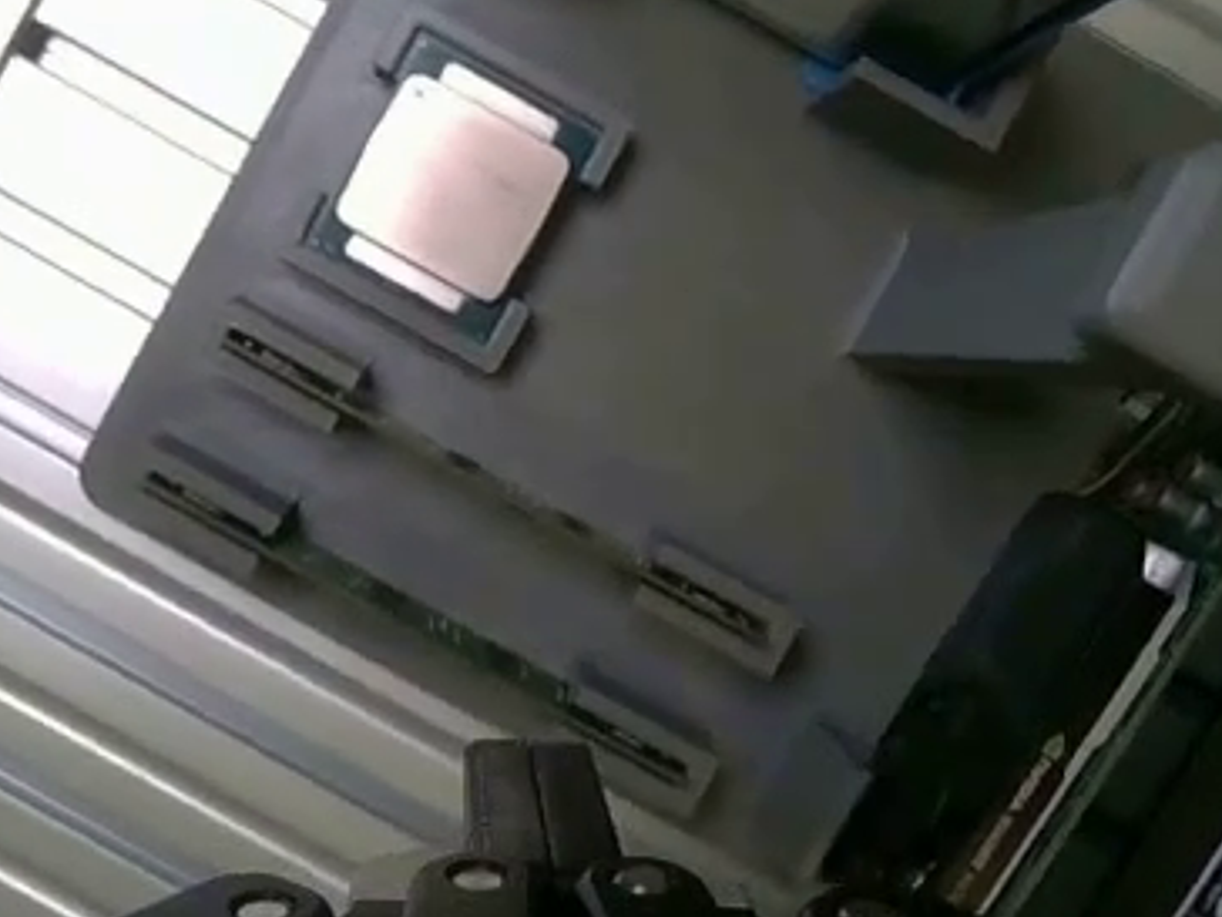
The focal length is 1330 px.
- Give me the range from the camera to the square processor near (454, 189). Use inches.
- Estimated at 11.5 in.
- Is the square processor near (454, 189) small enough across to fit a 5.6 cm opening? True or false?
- true
